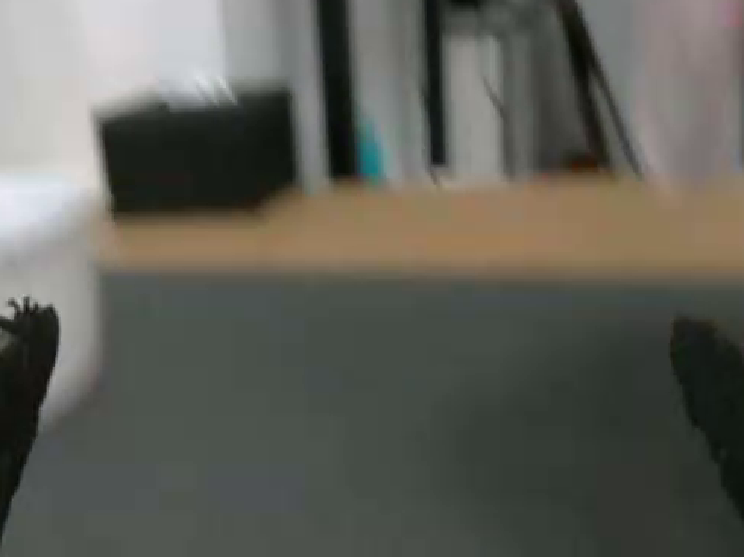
Length of the black tissue box (longest side) in centimetres? Tell me briefly.
Answer: It's about 21.7 centimetres long.
What's the z-distance of the black tissue box from the camera in centimetres? Tell me briefly.
Answer: Looks like 79.8 centimetres.
